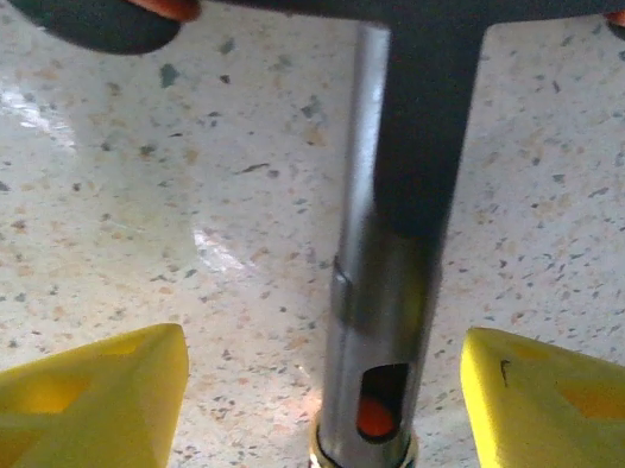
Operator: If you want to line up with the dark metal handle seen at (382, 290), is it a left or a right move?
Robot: right
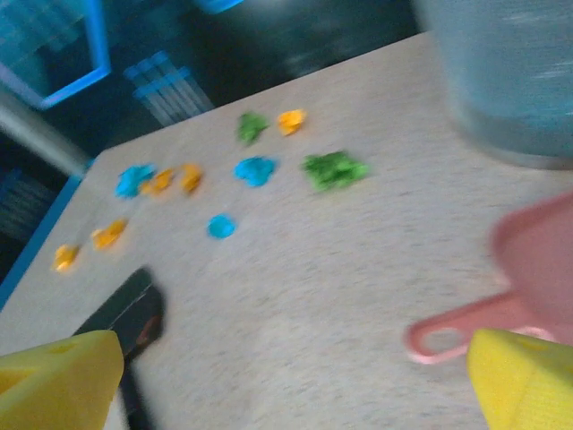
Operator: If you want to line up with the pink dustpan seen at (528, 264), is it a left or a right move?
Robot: right
